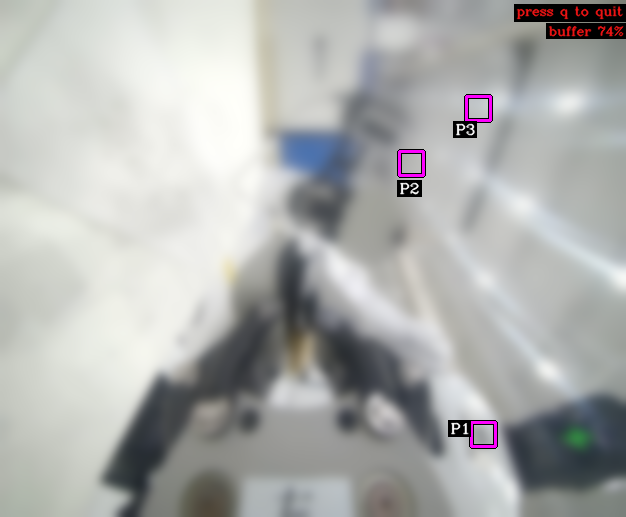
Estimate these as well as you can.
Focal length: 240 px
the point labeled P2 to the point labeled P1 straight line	930 cm
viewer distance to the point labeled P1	39 cm
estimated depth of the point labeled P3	536 cm
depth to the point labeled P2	820 cm
